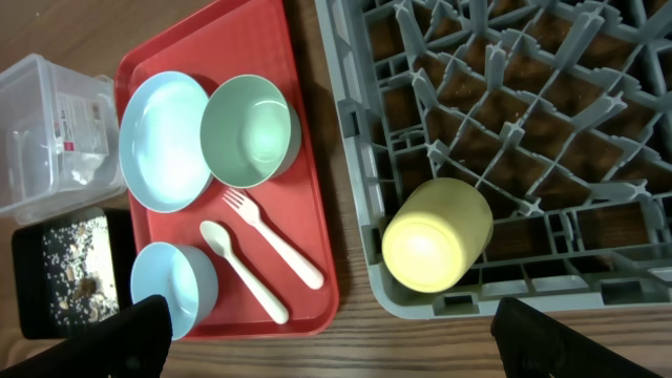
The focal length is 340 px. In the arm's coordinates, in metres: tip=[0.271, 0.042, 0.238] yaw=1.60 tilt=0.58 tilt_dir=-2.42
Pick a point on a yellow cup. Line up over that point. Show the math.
Yellow cup: at (436, 233)
Spot straight below the gripper: (416, 243)
Error right in the image ≈ 0.012 m
Error up in the image ≈ 0.008 m
Image right, in the arm's axes = (cos(yaw), sin(yaw)) = (cos(1.60), sin(1.60)) = (-0.029, 1.000)
Image up, in the arm's axes = (-sin(yaw), cos(yaw)) = (-1.000, -0.029)
Move = error right · image right + error up · image up = 0.012 · (-0.029, 1.000) + 0.008 · (-1.000, -0.029) = (-0.008, 0.012) m
Goal = tip + move = (0.271, 0.042) + (-0.008, 0.012) = (0.263, 0.054) m
Distance to move = √((-0.008)² + 0.012²) = 0.014 m
Lined up before the move (within 0.02 m)? 0.014 < 0.02, so yes
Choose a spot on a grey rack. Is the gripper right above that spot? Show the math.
Grey rack: at (504, 105)
Spot straight below the gripper: (416, 243)
Error right in the image ≈ 0.058 m
Error up in the image ≈ 0.110 m
Image right, in the arm's axes = (cos(yaw), sin(yaw)) = (cos(1.60), sin(1.60)) = (-0.029, 1.000)
Image up, in the arm's axes = (-sin(yaw), cos(yaw)) = (-1.000, -0.029)
Move = error right · image right + error up · image up = 0.058 · (-0.029, 1.000) + 0.110 · (-1.000, -0.029) = (-0.112, 0.055) m
Goal = tip + move = (0.271, 0.042) + (-0.112, 0.055) = (0.159, 0.097) m
Distance to move = √((-0.112)² + 0.055²) = 0.125 m
Lined up (within 0.02 m)? 0.125 ≥ 0.02, so no
